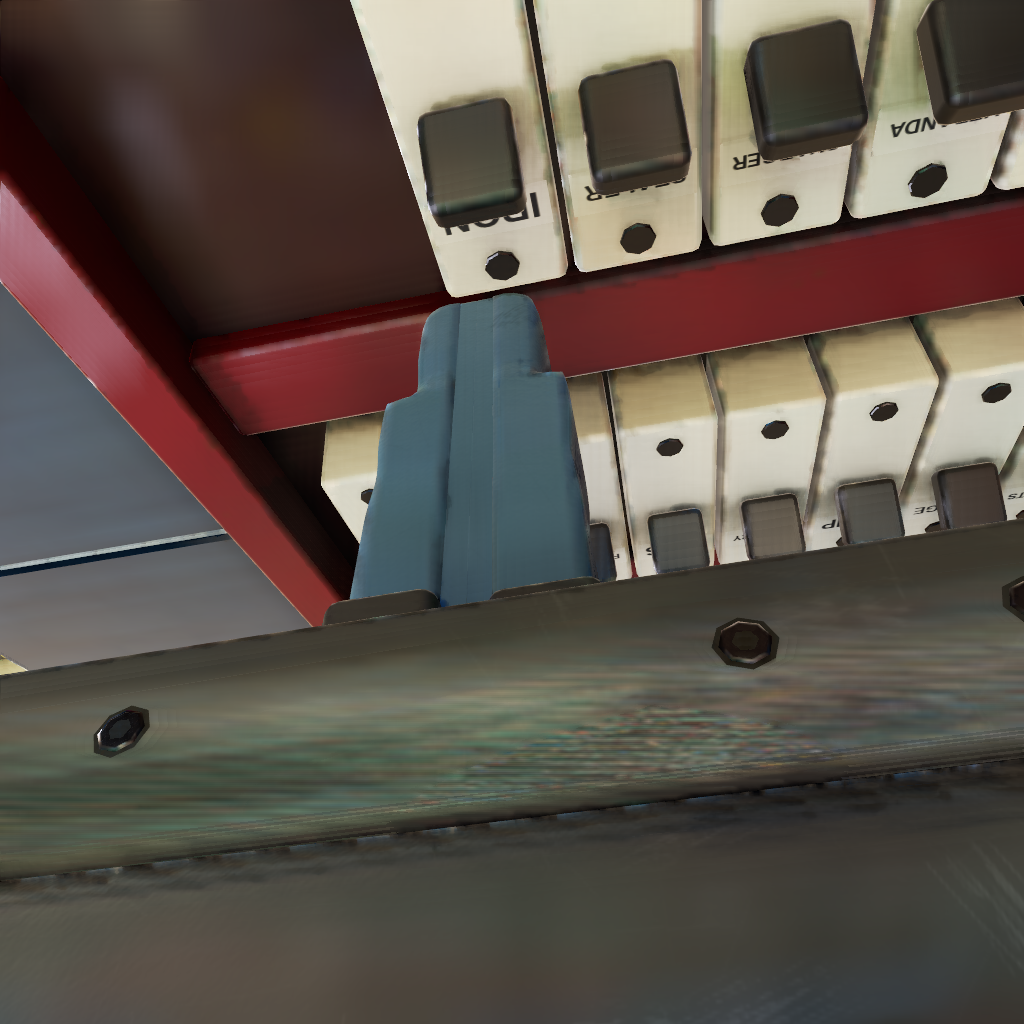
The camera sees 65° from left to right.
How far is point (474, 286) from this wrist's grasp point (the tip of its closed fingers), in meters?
0.022

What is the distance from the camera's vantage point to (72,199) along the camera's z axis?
0.164 m

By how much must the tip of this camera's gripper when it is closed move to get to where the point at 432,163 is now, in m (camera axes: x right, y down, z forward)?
(-0.009, -0.026, -0.019)

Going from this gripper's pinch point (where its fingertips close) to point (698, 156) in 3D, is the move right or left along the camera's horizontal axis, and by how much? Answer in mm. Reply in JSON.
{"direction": "right", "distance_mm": 38}

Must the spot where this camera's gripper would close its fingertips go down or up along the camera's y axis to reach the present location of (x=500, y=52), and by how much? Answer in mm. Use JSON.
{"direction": "up", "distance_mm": 42}

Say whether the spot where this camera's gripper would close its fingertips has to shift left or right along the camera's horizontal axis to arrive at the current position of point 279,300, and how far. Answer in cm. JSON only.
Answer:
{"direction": "left", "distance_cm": 5.2}

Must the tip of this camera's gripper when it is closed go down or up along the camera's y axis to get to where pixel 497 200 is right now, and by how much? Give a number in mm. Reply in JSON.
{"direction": "up", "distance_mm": 20}

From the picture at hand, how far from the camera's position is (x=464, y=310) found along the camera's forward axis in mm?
141

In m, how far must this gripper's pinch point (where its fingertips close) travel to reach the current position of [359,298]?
0.060

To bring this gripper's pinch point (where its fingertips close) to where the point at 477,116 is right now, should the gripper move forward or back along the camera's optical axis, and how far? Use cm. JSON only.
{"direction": "back", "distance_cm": 1.9}

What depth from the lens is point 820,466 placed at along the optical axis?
22.5 cm

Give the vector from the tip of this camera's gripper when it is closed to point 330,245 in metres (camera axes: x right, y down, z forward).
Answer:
(-0.037, -0.030, 0.033)

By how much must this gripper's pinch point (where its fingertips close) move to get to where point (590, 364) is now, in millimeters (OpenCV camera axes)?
(24, -7, 58)

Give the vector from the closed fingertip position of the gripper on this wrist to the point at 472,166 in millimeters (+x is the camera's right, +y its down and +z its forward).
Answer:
(-2, -25, -20)

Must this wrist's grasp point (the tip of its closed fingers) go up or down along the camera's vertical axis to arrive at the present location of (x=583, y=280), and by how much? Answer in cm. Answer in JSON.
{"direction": "up", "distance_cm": 2.3}

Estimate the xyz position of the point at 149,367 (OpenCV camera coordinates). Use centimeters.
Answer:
(-8.4, -3.3, 18.6)

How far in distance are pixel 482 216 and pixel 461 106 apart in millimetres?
18

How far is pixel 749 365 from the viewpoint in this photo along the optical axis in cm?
21.0

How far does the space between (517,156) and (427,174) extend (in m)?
0.015
